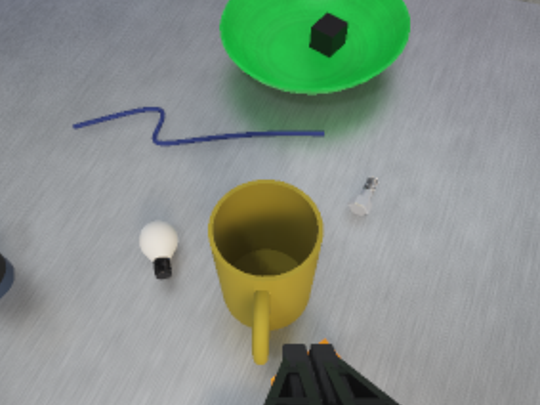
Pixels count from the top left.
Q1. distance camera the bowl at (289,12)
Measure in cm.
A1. Close to 53.0 cm.

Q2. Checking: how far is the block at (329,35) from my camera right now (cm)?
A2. Somewhere near 47.8 cm.

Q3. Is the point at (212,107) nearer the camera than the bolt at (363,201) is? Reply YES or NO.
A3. NO

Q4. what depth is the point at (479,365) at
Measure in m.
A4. That's 0.344 m.

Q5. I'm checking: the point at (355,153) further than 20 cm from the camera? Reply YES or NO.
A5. YES

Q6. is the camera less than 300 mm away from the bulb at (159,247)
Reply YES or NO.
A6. NO

